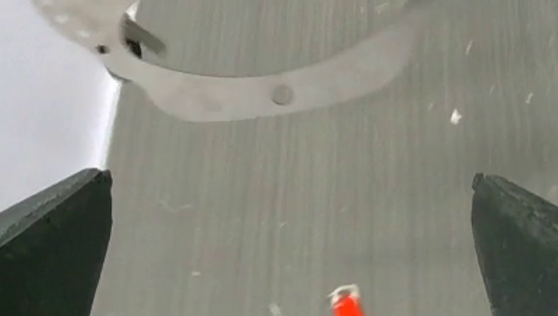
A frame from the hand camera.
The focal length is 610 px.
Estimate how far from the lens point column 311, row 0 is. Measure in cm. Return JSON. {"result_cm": 66.9}
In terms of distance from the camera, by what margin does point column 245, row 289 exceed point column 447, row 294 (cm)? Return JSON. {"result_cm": 13.8}
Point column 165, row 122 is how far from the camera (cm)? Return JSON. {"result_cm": 78.4}
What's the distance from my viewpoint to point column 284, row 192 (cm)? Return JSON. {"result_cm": 61.2}
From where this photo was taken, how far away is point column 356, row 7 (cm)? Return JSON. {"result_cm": 62.2}
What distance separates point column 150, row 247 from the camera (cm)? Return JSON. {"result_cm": 72.6}
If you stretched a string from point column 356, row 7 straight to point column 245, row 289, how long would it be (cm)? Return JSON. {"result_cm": 30.6}
